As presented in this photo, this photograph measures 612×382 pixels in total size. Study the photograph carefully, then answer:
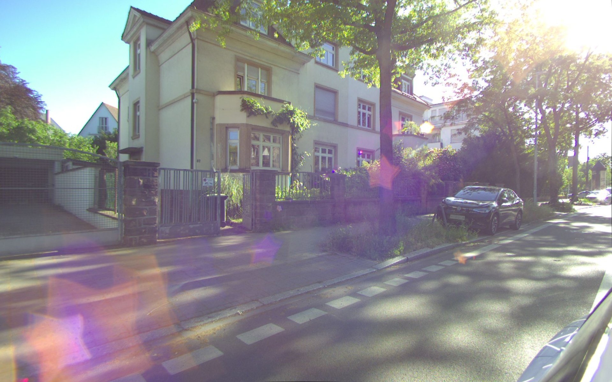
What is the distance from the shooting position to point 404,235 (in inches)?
308

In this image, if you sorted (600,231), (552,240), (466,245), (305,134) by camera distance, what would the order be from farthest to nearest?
(305,134) > (600,231) > (552,240) > (466,245)

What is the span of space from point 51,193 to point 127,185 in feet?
54.2

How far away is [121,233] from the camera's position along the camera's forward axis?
271 inches

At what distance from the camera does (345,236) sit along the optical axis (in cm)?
747

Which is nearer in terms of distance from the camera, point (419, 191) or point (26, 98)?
point (419, 191)

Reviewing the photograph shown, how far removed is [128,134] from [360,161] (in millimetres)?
14087

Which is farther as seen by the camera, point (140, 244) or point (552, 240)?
point (552, 240)

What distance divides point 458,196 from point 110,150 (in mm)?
24764

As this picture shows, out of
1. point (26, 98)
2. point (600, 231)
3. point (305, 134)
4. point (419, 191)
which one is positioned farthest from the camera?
point (26, 98)

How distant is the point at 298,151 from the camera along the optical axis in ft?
55.6

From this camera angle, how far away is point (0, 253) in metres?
5.63

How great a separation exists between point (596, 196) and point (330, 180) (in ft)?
122

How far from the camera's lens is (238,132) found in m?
13.4

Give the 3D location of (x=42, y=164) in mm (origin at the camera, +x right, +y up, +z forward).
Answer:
(-15351, 1296, 18718)

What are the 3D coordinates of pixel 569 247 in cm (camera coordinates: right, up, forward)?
(688, -149, 814)

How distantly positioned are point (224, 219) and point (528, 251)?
8.60m

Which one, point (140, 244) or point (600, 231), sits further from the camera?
point (600, 231)

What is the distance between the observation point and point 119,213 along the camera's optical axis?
22.6ft

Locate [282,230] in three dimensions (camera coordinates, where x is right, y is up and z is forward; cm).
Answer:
(-57, -124, 940)

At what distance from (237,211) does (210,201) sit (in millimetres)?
3587

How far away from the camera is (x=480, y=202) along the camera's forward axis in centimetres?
1065

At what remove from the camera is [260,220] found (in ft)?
30.3
